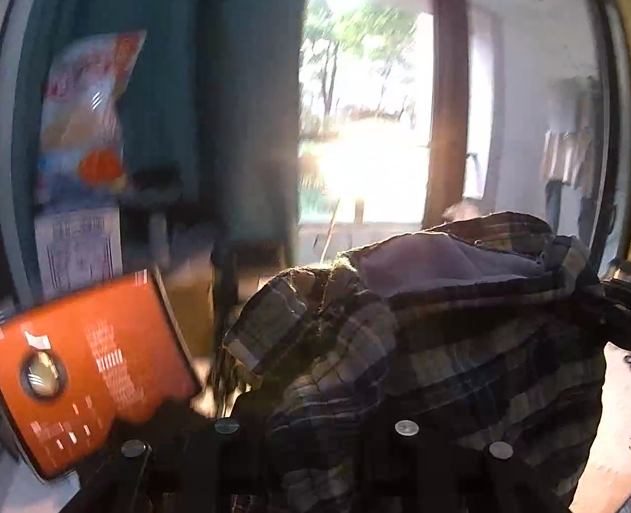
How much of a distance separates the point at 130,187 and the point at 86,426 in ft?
1.125

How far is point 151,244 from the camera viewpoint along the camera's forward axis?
38.4 cm

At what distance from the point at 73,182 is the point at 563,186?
2.416 meters

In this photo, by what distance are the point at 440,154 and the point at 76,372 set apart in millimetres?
749

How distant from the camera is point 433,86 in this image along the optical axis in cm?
60.4

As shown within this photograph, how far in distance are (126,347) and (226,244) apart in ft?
0.802

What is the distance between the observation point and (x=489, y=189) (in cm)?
213.2

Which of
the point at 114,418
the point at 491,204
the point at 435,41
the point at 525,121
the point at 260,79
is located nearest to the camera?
the point at 114,418

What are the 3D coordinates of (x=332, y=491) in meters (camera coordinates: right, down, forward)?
(0.005, 0.066, 0.070)

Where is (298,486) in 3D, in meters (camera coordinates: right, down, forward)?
(-0.005, 0.064, 0.070)

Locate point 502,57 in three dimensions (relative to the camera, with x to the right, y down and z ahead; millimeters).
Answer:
(1399, -1572, 1692)

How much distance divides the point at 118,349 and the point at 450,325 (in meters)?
0.319

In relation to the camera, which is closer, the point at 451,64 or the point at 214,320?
the point at 214,320

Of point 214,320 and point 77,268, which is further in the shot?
point 214,320

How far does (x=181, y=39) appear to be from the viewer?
386 mm

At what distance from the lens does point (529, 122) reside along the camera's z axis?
5.486 ft

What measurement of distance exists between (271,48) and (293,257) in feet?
1.166

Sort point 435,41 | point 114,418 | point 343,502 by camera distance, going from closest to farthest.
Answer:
point 343,502 < point 114,418 < point 435,41

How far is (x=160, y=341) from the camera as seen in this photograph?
319 millimetres

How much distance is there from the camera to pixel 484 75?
1871mm

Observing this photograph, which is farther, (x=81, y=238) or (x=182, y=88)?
(x=182, y=88)

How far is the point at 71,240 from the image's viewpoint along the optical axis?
296mm

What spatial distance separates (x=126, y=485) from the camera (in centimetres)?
4.7
